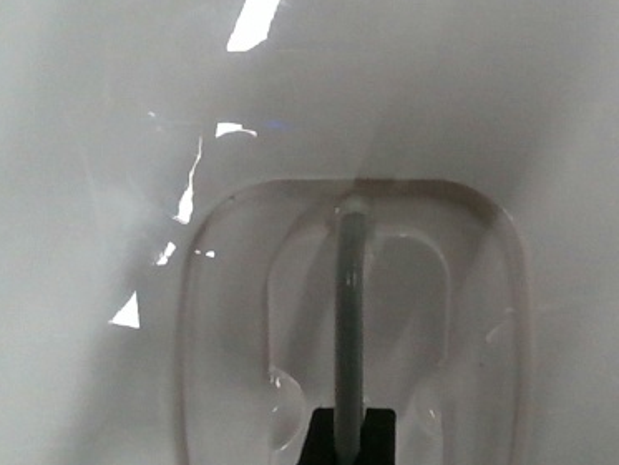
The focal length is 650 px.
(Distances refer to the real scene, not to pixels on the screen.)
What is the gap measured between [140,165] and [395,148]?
0.069 meters

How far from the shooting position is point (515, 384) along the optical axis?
0.191 metres

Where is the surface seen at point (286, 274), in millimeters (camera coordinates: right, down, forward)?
(-6, 12, 182)

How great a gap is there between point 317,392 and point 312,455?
45 millimetres

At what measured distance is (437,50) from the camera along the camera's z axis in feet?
0.558

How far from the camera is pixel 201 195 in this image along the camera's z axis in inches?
7.15

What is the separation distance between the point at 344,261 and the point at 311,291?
0.017 metres

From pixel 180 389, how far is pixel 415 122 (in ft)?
0.328

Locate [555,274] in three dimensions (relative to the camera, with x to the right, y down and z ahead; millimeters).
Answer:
(74, 13, 186)

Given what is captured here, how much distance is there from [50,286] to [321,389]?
78 millimetres

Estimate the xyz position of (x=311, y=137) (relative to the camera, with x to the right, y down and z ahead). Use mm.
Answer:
(1, -26, 178)

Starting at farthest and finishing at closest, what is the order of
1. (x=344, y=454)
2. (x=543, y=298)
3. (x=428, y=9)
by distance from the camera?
(x=543, y=298)
(x=428, y=9)
(x=344, y=454)

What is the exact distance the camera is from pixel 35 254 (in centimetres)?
18.0

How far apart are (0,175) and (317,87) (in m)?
0.084

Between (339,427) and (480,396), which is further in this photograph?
(480,396)

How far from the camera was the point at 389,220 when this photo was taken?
7.15 inches

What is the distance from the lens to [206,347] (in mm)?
187

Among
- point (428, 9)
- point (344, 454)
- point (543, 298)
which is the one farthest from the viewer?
point (543, 298)

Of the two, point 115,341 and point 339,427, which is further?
point 115,341

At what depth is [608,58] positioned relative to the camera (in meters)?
0.168

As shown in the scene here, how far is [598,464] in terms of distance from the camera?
19.4 centimetres

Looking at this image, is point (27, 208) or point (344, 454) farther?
point (27, 208)

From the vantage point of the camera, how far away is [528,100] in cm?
17.3
